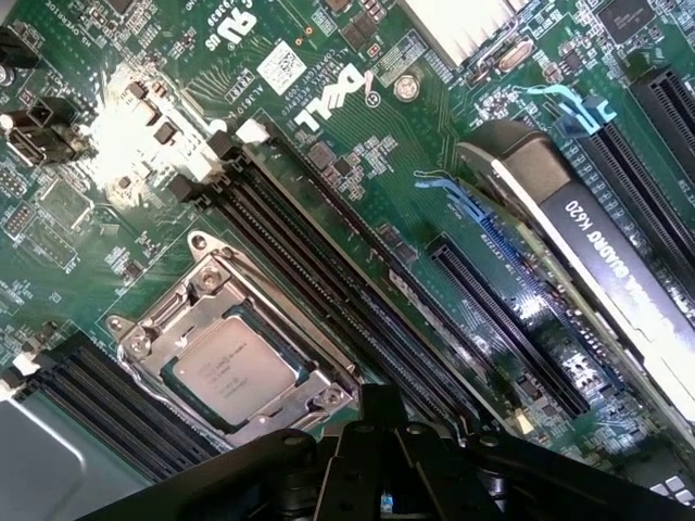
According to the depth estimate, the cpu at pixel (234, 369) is 175mm from the camera.
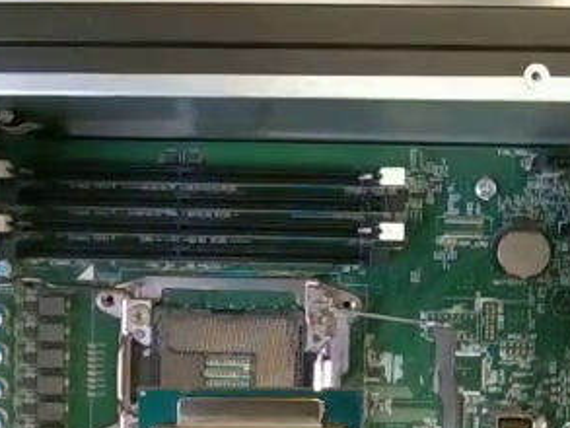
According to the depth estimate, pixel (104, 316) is 299mm from the camera.
